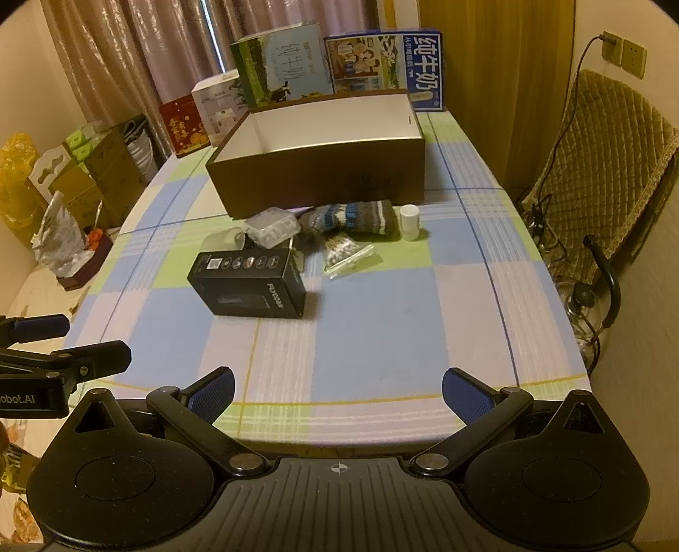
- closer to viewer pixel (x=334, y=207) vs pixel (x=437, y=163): Pixel (x=334, y=207).
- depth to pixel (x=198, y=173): 69 centimeters.
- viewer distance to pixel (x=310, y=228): 43 centimeters.
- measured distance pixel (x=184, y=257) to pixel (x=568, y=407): 56 centimeters.
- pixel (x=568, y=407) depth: 7 centimeters.
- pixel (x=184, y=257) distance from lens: 50 centimeters.
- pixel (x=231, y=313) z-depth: 40 centimeters.
